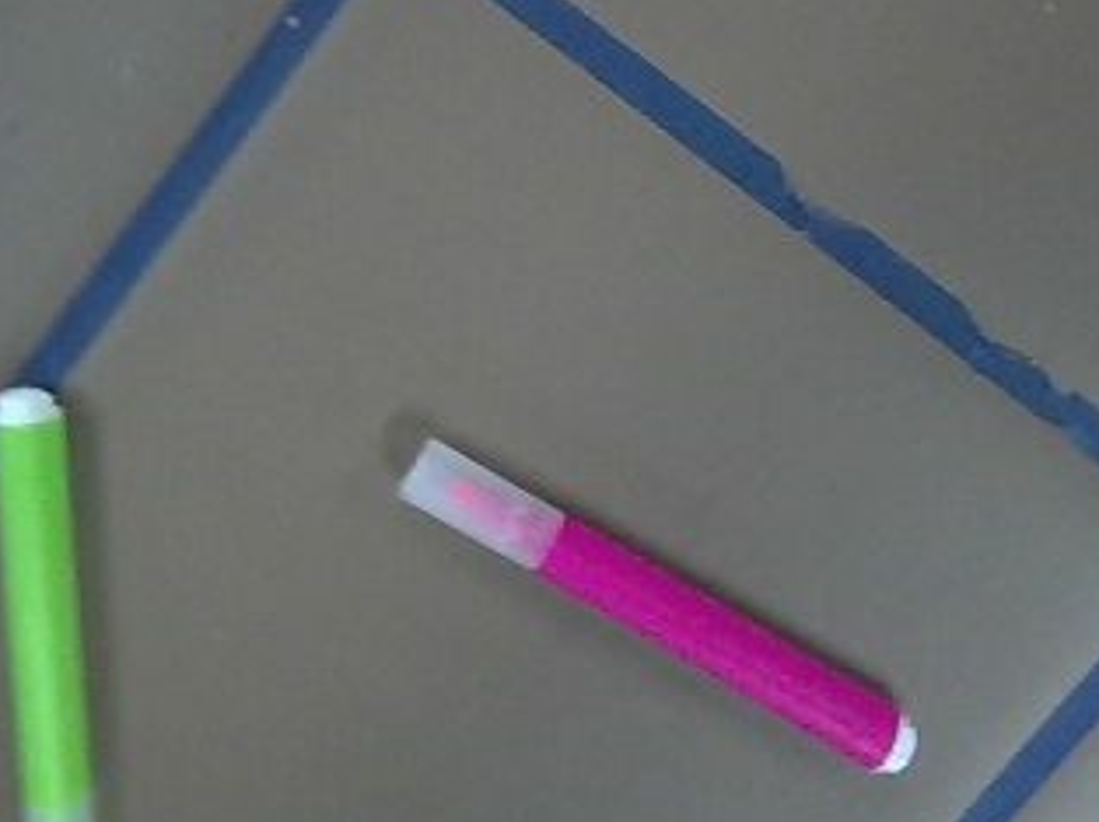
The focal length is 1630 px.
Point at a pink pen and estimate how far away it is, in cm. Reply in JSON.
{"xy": [449, 487], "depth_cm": 36.7}
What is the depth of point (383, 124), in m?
0.360
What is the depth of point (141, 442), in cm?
37.3
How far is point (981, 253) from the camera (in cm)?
36.3
